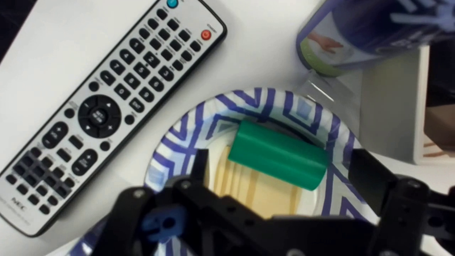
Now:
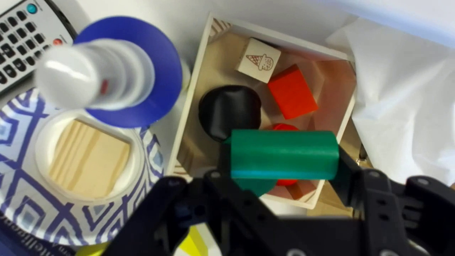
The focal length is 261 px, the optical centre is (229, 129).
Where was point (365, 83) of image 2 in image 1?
out of view
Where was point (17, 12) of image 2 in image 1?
[157, 11]
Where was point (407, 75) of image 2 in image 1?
out of view
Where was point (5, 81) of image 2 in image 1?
[152, 98]
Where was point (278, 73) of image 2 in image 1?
out of view
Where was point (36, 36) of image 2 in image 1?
[180, 34]
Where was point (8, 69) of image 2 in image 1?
[154, 82]
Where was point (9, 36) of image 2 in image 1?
[151, 42]
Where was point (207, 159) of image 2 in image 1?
hidden
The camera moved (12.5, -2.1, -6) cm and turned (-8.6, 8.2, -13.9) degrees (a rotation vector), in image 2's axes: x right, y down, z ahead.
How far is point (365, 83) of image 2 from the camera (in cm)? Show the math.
Match in image 1: out of view, so can't triangulate
Estimated depth ≈ 20.7 cm
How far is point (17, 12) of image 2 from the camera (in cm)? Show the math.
Match in image 1: (157, 11)
Lens distortion: small
Corrected for the turn = (157, 11) rotated by (8.6, -8.2, 13.9) degrees = (147, -68)
Parallax in x = 147 - 17 = 130 px
Pixels from centre = 147 - 229 = -82 px
Depth = (focal length * move right - pixels from centre * move ahead) / parallax = (261 * 12.5 - (-82) * (-6)) / 130 = (3262.5 - 492) / 130 = 2770.5 / 130 = 21.3 cm
